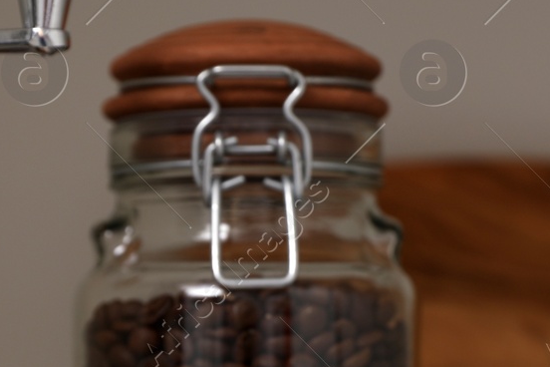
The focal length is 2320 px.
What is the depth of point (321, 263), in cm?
75.2
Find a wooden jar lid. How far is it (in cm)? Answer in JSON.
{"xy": [246, 52], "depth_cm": 74.9}
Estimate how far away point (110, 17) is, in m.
0.976
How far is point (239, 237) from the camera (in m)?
0.757
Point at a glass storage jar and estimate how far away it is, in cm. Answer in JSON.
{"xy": [236, 333], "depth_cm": 72.5}
